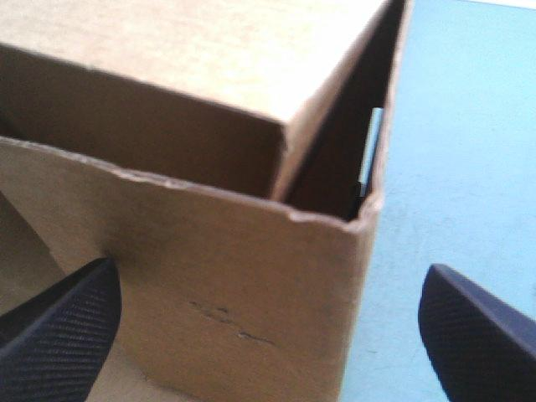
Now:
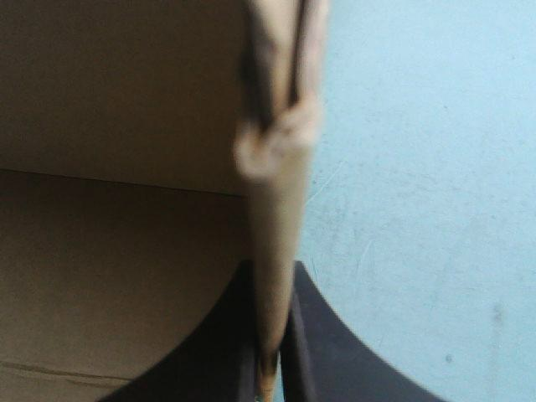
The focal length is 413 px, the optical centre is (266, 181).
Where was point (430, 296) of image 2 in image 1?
[478, 276]
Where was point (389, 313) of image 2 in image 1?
hidden
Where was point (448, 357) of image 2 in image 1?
hidden
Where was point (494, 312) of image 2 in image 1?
[535, 290]
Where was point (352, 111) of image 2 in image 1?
[410, 135]
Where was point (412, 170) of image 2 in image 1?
[463, 180]
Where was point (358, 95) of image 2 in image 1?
[414, 122]
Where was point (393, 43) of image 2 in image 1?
[445, 80]
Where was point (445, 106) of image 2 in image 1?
[492, 129]
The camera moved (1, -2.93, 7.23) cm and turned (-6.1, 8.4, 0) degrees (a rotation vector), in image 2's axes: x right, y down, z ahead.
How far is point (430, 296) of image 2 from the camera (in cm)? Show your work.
Match in image 1: (478, 276)
Lens distortion: small
With the camera's turn undone = (478, 276) rotated by (6.1, -8.4, 0) degrees = (403, 226)
Shift in y = 226 − 296 = -70 px
Pixels from centre = 226 − 181 = 45 px
Depth = (focal length × move down − pixels from centre × move ahead) ÷ shift = (413 × (-2.93) − 45 × 7.23) ÷ (-70) = (-1210.09 − 325.35) ÷ (-70) = -1535.44 ÷ (-70) = 21.9 cm
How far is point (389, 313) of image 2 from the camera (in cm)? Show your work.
Match in image 1: hidden, so can't triangulate
Depth by eye ≈ 21.4 cm
